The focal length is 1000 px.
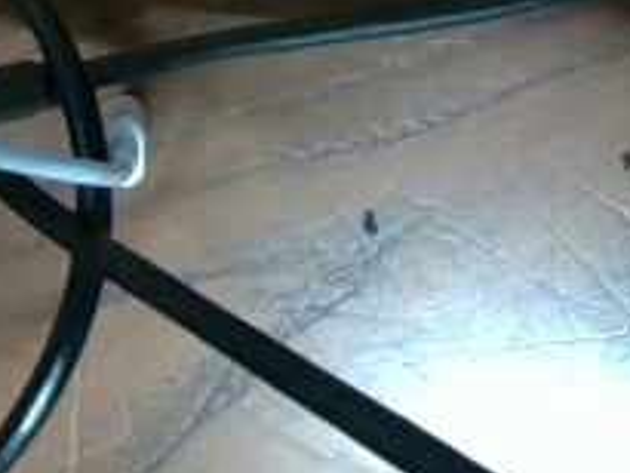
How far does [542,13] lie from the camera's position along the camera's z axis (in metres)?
0.15

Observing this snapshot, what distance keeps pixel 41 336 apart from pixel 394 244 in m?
0.07

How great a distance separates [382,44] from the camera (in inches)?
6.29

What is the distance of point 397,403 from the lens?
0.577 feet

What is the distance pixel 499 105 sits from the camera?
0.520 feet

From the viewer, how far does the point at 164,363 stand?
0.18 meters

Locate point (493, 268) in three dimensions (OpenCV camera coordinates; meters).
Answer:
(0.030, 0.005, 0.166)

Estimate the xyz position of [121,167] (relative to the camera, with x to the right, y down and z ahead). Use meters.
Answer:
(-0.029, -0.011, 0.162)

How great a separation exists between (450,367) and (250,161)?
0.160 feet

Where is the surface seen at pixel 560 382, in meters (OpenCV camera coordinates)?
(0.043, 0.025, 0.169)

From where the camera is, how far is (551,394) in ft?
0.56

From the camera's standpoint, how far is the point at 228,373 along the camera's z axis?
181mm

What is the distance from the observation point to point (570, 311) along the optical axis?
16.5cm

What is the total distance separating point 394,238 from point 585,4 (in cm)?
4.9

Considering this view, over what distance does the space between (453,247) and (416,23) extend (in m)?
0.04

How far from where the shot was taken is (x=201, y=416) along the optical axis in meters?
0.18
